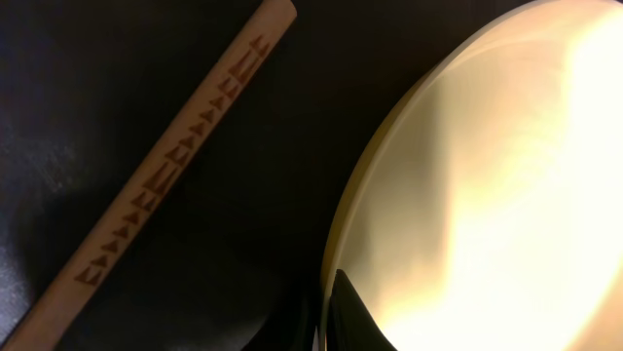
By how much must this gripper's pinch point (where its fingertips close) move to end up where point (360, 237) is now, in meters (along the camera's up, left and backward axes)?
(0.015, -0.015, -0.002)

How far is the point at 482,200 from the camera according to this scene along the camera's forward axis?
120mm

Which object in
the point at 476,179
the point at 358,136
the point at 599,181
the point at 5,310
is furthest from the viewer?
the point at 599,181

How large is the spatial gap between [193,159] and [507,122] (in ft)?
0.36

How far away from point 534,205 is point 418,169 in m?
0.07

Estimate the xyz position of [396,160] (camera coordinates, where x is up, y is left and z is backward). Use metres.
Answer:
(0.005, -0.025, -0.098)

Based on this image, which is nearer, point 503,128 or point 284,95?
point 284,95

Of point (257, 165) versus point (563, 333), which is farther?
point (563, 333)

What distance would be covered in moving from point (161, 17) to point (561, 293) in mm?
199

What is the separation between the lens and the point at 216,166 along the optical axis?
0.242 ft

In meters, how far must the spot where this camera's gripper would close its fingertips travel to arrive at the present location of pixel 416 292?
0.04

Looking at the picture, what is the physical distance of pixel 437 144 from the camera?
0.10 m

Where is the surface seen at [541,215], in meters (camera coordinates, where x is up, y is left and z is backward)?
(-0.017, -0.100, -0.137)

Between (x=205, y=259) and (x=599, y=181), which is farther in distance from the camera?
(x=599, y=181)

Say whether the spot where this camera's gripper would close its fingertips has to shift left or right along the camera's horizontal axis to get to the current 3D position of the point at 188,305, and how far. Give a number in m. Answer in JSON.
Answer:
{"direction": "left", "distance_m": 0.031}

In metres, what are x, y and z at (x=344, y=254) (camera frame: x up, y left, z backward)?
(-0.024, -0.009, -0.095)

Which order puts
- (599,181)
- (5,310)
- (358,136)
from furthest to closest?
(599,181) > (358,136) > (5,310)

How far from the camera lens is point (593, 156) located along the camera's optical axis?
0.466ft

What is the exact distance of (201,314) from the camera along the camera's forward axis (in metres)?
0.08

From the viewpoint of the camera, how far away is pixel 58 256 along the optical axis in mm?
63

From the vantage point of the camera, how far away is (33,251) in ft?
0.20

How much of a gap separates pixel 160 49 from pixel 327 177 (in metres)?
0.05

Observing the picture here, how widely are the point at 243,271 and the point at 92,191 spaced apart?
1.57 inches

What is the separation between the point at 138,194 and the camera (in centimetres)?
6.5

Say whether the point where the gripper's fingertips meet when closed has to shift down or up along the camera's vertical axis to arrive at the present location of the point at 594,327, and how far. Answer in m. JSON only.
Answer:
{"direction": "down", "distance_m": 0.042}

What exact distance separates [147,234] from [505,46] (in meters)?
0.13

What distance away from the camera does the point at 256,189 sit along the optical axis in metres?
0.08
